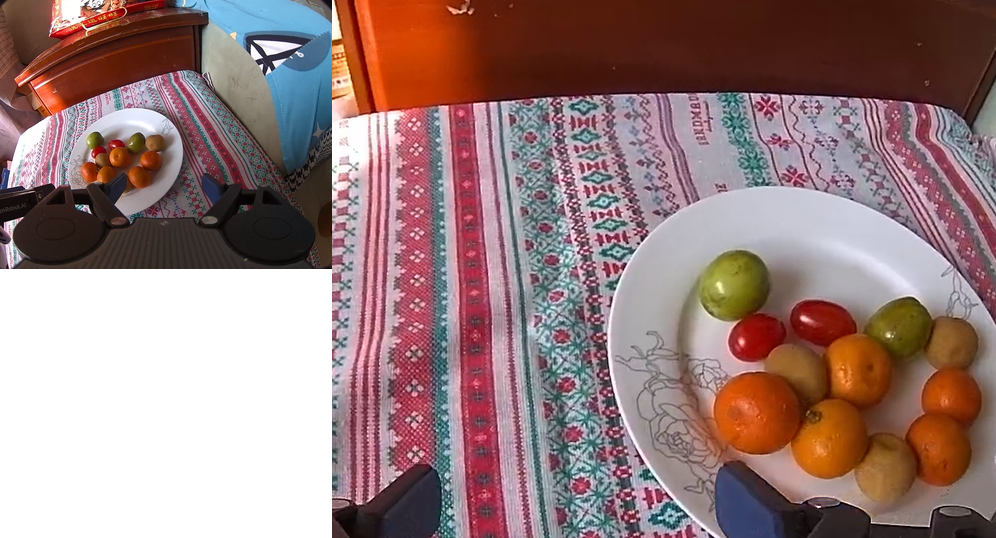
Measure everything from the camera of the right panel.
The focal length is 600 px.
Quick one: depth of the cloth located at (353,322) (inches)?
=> About 9.7 in
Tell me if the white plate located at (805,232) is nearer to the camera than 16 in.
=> Yes
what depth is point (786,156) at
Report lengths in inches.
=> About 14.1 in
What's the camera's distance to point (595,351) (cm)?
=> About 25.7 cm
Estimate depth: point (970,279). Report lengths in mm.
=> About 328 mm
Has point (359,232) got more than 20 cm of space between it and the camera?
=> Yes
